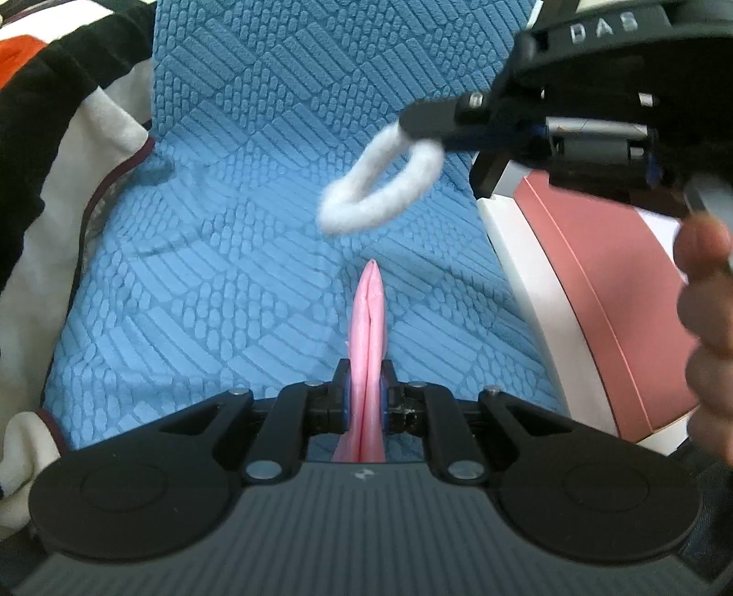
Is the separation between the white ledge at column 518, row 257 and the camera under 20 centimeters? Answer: no
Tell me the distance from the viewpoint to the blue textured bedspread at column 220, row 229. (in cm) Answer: Around 26.2 centimeters.
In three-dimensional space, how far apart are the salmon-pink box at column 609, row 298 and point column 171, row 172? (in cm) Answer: approx 43.9 centimeters
